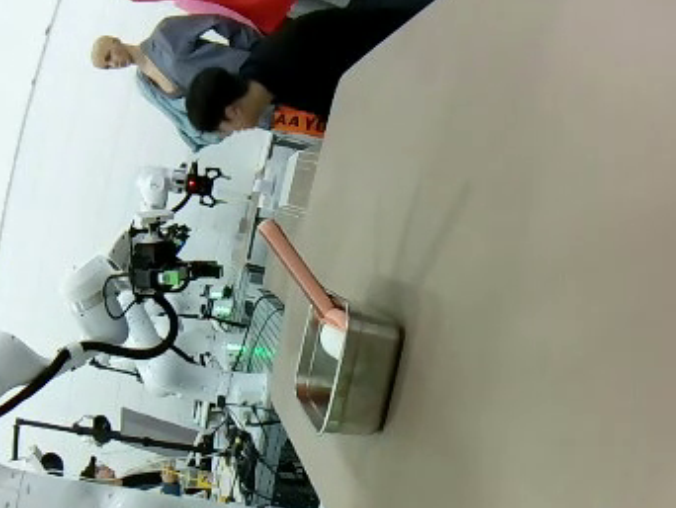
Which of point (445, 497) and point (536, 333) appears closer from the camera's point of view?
point (536, 333)

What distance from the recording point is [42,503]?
1014 millimetres

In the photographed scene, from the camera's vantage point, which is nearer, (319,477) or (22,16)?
(319,477)

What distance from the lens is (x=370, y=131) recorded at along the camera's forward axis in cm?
95.2

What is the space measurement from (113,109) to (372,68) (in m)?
3.655

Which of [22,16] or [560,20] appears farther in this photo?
[22,16]

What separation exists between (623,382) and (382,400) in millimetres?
337

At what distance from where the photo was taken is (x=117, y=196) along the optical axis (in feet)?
14.342

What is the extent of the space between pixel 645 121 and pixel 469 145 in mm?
249

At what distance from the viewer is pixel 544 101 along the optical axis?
478mm

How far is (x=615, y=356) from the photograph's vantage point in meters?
0.336

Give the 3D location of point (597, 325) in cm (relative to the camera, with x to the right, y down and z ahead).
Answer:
(13.6, 3.5, 35.7)

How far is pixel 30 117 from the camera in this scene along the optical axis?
418.7cm

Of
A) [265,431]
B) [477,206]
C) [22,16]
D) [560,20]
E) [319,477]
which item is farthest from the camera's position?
[22,16]

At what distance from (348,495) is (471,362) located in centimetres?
27.2

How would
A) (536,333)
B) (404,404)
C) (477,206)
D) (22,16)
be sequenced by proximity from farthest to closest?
(22,16)
(404,404)
(477,206)
(536,333)

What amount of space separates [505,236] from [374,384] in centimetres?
20.9

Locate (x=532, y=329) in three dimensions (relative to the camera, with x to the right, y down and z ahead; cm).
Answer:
(11.8, 4.4, 42.4)

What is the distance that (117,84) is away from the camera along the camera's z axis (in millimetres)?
4300

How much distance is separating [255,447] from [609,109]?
208.2 centimetres

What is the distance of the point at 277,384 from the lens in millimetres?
1190

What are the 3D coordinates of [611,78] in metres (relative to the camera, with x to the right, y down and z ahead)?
(0.160, -0.109, 0.399)

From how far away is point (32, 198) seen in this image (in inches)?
167.18
